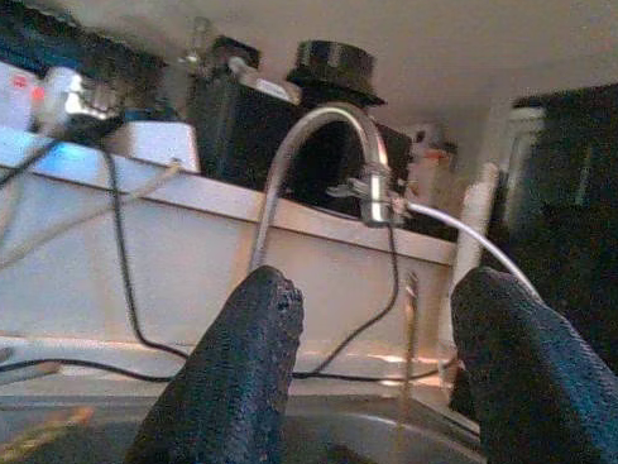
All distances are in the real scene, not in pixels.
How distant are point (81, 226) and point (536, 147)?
1.801 feet

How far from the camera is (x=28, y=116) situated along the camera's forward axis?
0.535 meters

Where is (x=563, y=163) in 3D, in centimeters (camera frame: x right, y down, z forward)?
(31.4, -8.4, 62.2)

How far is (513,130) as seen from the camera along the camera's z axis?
0.686m

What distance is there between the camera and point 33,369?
1.624ft

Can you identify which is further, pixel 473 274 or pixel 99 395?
pixel 99 395

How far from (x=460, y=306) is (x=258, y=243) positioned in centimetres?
49.0

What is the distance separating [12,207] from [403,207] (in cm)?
35.4

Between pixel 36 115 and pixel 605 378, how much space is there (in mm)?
581

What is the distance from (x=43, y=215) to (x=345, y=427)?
40.8cm

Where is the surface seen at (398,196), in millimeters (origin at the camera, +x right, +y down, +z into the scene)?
(80, -31, 454)

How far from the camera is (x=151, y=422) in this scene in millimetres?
64

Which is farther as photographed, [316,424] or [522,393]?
[316,424]

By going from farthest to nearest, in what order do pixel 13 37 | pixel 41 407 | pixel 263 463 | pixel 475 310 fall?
1. pixel 13 37
2. pixel 41 407
3. pixel 475 310
4. pixel 263 463

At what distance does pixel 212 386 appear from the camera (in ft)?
0.214

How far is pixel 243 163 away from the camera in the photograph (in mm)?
710

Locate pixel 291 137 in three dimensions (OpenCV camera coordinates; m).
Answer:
(-0.019, -0.102, 0.566)

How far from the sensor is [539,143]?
25.76 inches

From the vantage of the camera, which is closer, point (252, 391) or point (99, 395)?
point (252, 391)

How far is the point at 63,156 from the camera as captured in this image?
1.638 feet

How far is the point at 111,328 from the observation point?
1.782 feet

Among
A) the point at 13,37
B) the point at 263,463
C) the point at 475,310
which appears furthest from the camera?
the point at 13,37

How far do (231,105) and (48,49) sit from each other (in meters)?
0.229
